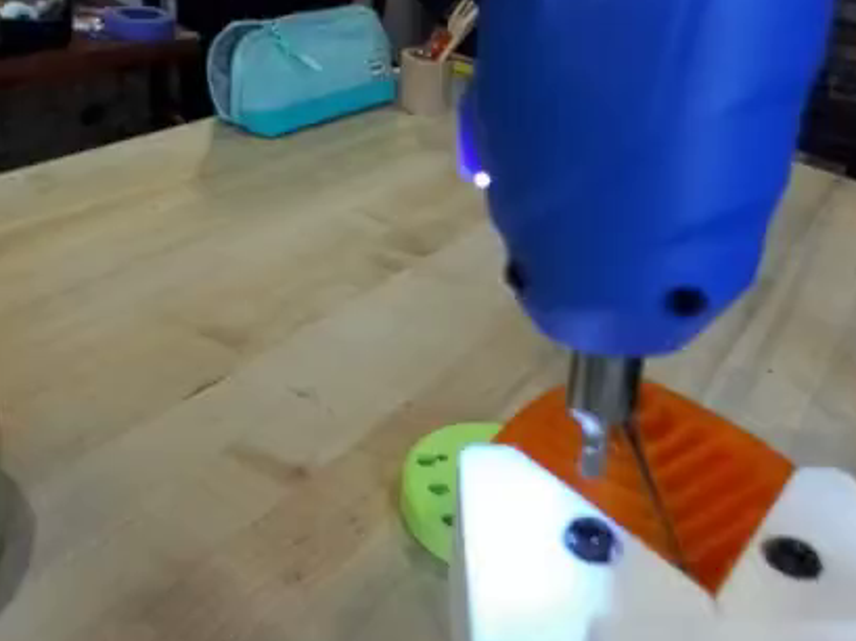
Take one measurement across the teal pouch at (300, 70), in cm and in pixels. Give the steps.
Actual span ~ 11.1 cm
Opposite edges: (292, 16), (308, 123)
Span in pixels = sqrt((308 - 292)**2 + (123 - 16)**2) = 108 px
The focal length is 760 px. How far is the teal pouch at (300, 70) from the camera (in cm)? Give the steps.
Distance from the camera = focal length * actual span / span in pixels = 760 * 11.1 / 108 = 78.1 cm
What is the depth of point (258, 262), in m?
0.565
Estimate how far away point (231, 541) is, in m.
0.352
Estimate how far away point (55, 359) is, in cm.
44.9
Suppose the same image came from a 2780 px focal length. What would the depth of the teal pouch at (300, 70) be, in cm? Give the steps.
Distance from the camera = focal length * actual span / span in pixels = 2780 * 11.1 / 108 = 285.7 cm
